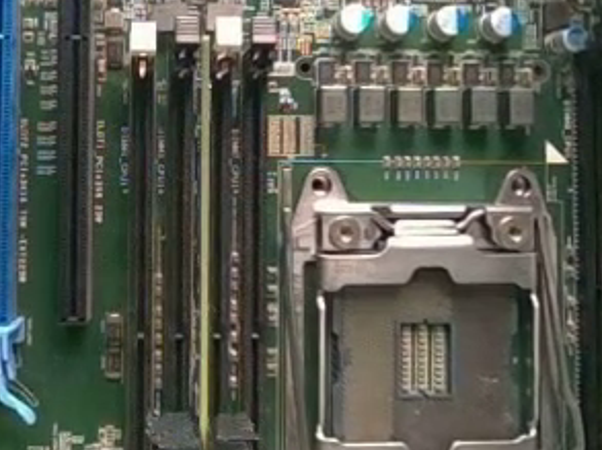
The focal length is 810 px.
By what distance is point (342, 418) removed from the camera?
231mm

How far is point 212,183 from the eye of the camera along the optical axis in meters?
0.22

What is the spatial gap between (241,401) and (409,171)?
0.08 meters

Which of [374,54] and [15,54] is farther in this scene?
[374,54]

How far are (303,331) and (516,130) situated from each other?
82 millimetres

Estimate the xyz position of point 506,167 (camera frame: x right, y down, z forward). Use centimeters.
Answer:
(5.6, -1.7, 23.8)

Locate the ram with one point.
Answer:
(206, 247)

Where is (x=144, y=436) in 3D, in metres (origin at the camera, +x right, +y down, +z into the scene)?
(-0.043, 0.057, 0.222)

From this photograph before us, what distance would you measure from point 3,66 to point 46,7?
2.2 cm

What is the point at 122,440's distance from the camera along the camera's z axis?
0.731 ft

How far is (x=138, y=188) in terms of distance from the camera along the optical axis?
0.714 feet

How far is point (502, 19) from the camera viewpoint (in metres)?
0.23

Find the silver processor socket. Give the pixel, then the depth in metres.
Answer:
[426, 348], 0.236 metres

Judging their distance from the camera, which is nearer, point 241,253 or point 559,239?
point 241,253

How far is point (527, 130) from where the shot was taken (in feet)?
0.78

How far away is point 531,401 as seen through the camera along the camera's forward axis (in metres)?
0.24

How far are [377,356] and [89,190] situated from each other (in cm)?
9.0

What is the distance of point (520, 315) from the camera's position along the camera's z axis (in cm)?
24.0
